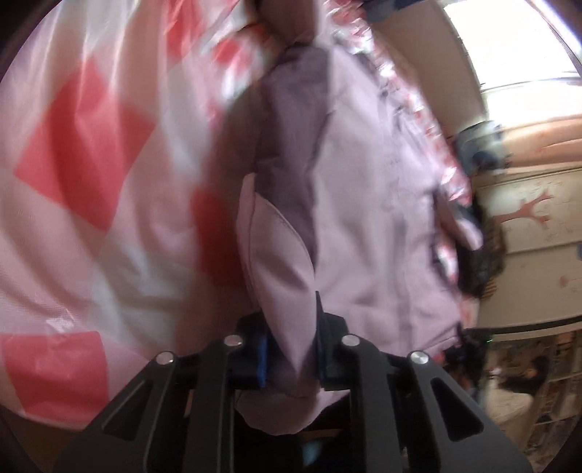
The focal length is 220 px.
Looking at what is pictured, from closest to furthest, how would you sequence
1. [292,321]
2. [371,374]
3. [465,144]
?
[371,374], [292,321], [465,144]

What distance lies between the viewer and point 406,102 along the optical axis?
64.5cm

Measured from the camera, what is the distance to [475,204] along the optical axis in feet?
3.71

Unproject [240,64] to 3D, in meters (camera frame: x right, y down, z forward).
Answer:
(-0.051, -0.180, 0.168)

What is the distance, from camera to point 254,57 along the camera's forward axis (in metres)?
0.19

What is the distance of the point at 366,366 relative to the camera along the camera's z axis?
62 millimetres

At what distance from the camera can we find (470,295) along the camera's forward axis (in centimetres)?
78.9

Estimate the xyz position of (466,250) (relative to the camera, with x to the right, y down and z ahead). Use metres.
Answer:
(0.701, 0.028, 0.697)

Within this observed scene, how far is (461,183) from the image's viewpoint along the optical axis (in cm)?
96.0

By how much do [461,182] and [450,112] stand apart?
459 mm

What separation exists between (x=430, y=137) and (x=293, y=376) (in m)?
1.09

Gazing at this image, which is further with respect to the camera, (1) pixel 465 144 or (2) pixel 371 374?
(1) pixel 465 144

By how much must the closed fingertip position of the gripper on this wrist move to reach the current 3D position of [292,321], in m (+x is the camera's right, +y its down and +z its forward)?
(0.001, -0.005, -0.047)

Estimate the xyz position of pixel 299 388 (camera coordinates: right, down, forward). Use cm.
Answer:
(0.3, 5.9, 7.7)

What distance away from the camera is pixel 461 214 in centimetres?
80.8

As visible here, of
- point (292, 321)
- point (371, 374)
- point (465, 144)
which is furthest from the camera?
point (465, 144)

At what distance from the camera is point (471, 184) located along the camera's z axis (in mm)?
1153

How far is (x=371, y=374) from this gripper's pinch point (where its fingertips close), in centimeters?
7.7

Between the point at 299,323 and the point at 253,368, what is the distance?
26 mm

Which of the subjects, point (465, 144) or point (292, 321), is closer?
point (292, 321)

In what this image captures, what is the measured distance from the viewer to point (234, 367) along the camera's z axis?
6.6 cm

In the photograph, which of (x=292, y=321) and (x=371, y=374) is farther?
(x=292, y=321)

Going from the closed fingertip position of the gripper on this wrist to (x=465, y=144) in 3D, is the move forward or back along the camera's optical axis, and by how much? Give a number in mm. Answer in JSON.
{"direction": "forward", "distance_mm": 846}

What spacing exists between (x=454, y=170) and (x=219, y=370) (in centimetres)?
130.9
